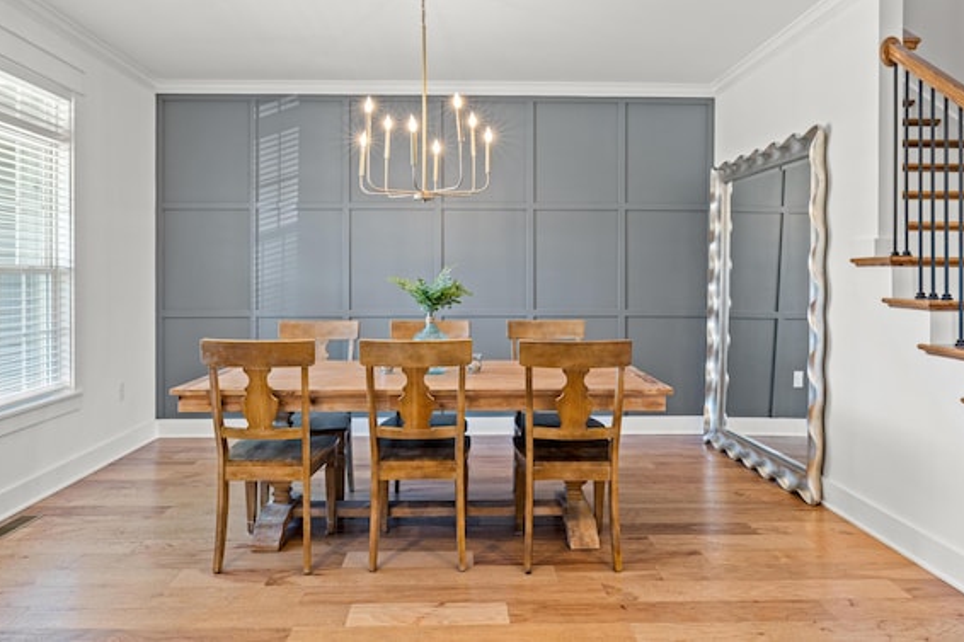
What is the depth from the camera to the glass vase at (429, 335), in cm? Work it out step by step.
Opposite edges: (424, 320), (445, 371)
True size across the line of sight ~ 25.4 cm
Size in the image = sqrt((445 - 424)**2 + (371 - 320)**2) = 55 px
Focal length ~ 720 px
Depth = focal length * true size / size in the image = 720 * 25.4 / 55 = 332.5 cm
